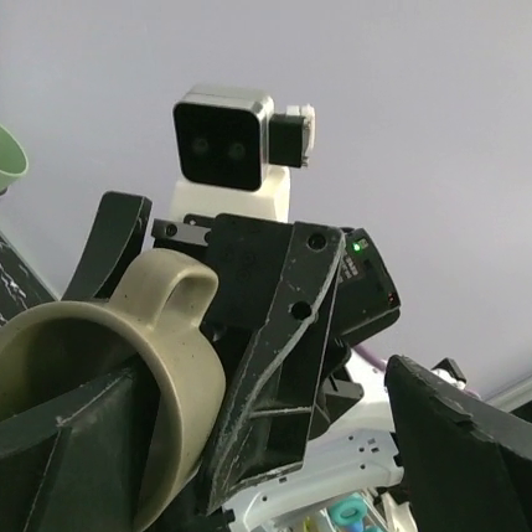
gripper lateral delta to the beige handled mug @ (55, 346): left: 6.5 centimetres
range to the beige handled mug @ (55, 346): 14.1 centimetres
